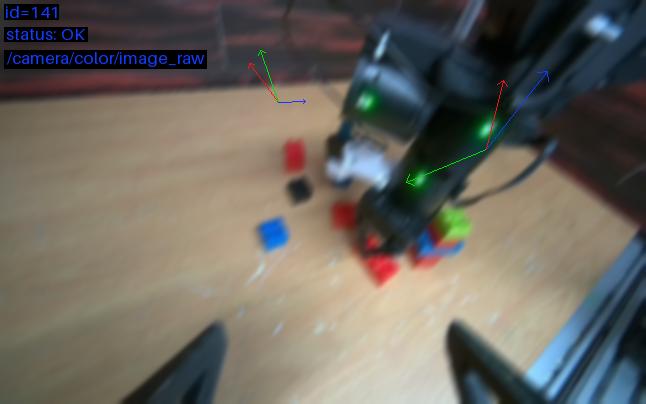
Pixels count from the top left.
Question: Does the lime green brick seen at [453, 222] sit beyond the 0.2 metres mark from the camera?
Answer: Yes

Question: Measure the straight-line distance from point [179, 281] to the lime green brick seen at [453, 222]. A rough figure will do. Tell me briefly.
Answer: It's about 0.34 metres.

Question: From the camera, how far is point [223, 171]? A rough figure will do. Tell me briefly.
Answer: Approximately 0.38 metres.

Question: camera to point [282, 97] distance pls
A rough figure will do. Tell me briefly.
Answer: 0.55 metres or so.

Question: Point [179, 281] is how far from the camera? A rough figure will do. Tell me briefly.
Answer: 0.27 metres or so.

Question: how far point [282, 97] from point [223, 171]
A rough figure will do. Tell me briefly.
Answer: 0.27 metres

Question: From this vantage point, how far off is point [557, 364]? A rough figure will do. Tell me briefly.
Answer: Close to 0.31 metres.

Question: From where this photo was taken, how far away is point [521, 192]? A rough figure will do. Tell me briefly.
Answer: I'd say 0.51 metres.

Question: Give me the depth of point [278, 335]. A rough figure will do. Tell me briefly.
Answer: Roughly 0.25 metres from the viewpoint.

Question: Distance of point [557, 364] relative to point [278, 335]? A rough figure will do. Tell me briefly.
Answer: roughly 0.38 metres

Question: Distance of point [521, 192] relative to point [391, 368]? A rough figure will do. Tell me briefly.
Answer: Somewhere around 0.48 metres.

